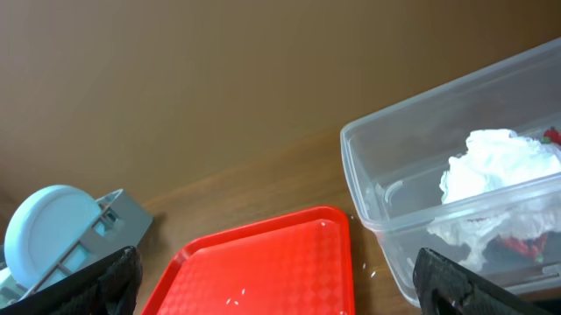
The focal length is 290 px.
Q: how far do the fingers have to go forward to get to the white tissue at 507,158
Use cm.
A: 16.6 cm
Q: How much do the fingers need to go left or right to get in line with the red tray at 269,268, in cm?
A: left 1.2 cm
Q: Would the gripper still be short of the red tray after advancing 10 cm in the direction it points?
A: yes
Q: Looking at the image, how far left or right of the fingertips is the white tissue at 507,158, in cm?
A: right 21.1 cm
